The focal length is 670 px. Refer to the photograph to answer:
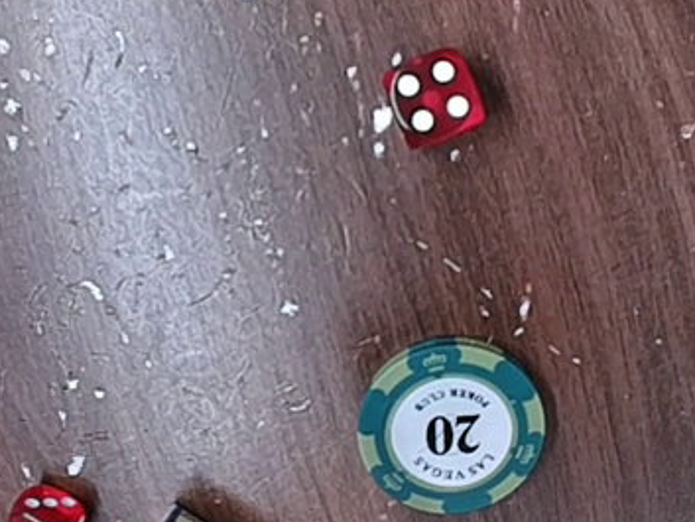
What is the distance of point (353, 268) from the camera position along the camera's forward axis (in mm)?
140

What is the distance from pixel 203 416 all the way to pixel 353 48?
8.8 centimetres

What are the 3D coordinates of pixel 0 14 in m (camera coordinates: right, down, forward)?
(-0.083, -0.058, 0.137)

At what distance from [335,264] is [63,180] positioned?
0.213 feet

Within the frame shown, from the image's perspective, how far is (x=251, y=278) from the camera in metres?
0.142

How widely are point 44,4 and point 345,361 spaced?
10.7cm

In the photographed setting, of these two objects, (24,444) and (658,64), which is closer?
(658,64)

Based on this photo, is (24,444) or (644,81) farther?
(24,444)

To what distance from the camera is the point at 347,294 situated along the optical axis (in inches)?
5.55

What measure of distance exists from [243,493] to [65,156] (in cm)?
8.8

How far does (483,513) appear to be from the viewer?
0.482ft

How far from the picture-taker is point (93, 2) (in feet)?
0.443

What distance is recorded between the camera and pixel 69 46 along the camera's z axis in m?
0.137

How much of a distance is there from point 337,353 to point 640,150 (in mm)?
78

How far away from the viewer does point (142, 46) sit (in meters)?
0.136

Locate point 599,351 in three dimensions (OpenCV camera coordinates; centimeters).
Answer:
(5.5, 2.0, 13.8)

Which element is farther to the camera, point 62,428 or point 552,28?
point 62,428

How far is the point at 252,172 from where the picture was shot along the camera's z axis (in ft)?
0.454

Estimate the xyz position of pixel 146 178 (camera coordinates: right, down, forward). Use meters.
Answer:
(-0.044, -0.018, 0.141)

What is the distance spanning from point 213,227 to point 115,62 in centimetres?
4.3

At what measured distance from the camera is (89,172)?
142 millimetres
